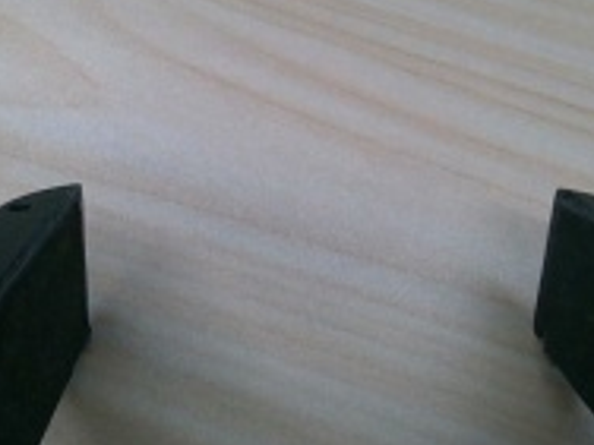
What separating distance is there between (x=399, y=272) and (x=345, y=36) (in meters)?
0.050

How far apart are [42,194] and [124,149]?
0.128 ft

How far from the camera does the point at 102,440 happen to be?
0.097 meters

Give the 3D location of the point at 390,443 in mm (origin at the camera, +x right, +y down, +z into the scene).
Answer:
(13, 31, 99)

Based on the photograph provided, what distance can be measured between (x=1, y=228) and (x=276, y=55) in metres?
0.073

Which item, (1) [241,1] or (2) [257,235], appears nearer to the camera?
(2) [257,235]

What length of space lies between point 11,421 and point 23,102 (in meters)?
0.074

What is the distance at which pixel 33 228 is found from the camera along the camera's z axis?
72mm

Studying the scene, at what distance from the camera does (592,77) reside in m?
0.132

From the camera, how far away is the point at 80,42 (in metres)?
0.129

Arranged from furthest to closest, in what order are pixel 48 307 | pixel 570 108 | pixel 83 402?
pixel 570 108 > pixel 83 402 > pixel 48 307

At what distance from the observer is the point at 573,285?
8.6 cm

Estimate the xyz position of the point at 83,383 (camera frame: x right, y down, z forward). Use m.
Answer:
(-0.031, 0.023, 0.100)

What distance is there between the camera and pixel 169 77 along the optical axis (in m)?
0.126

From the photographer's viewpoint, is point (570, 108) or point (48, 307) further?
point (570, 108)

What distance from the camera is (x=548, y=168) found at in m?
0.122

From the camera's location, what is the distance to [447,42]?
0.441ft

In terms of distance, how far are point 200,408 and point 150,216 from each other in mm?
33

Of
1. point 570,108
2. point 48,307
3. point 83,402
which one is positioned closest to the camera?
point 48,307

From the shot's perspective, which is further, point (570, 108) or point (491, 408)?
point (570, 108)

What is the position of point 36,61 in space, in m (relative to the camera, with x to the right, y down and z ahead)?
(-0.050, -0.031, 0.126)

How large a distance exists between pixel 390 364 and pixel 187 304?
0.032 m

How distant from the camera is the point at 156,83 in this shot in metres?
0.125
